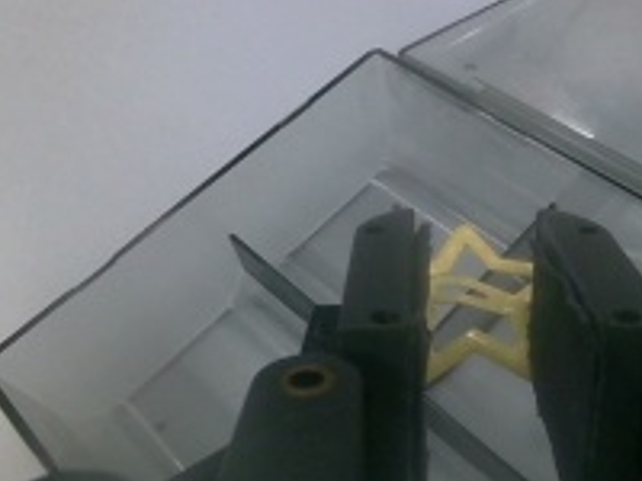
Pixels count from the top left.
* **range to the point at column 40, row 238:** 23.5 centimetres
* **spatial distance the point at column 354, row 421 to the point at column 40, row 238:** 19.4 centimetres
* **the point at column 614, row 357 → the point at column 335, row 181 length:** 13.9 centimetres
* **less depth (the point at column 335, row 181 vs the point at column 354, row 421):** The point at column 354, row 421
* **the point at column 454, row 200 depth estimate:** 20.3 centimetres
* **the point at column 614, row 357 depth value:** 6.9 centimetres
* **the point at column 415, row 357 camera distance:** 7.6 centimetres
* **the point at column 329, row 129 camera distance:** 18.8 centimetres
